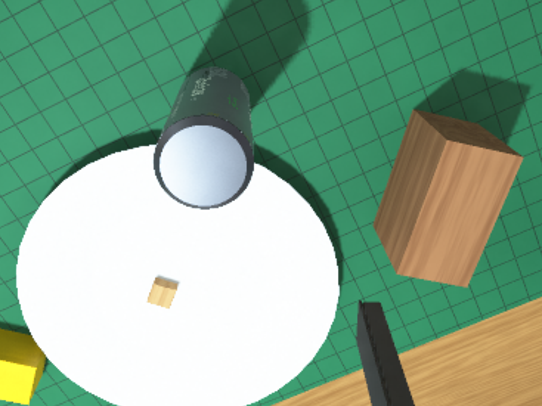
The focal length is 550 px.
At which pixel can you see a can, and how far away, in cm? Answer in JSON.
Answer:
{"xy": [207, 142], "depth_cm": 28.1}

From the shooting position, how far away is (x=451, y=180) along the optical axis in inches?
14.30

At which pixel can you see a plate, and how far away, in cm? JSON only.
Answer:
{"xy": [217, 309], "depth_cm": 48.1}

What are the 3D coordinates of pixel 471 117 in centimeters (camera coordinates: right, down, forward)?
(15.4, -6.6, 42.4)

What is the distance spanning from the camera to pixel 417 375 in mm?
1425

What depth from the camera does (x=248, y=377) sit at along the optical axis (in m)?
0.50

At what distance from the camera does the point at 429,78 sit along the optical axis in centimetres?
40.9

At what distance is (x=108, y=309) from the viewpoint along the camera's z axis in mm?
475

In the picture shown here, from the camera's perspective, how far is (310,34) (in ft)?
1.28

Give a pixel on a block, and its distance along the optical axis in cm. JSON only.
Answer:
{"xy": [443, 198], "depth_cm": 36.8}

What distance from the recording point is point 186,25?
38.3cm

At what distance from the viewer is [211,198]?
294 millimetres

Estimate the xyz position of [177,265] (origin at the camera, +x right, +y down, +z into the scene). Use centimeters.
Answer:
(-7.7, 5.1, 46.0)
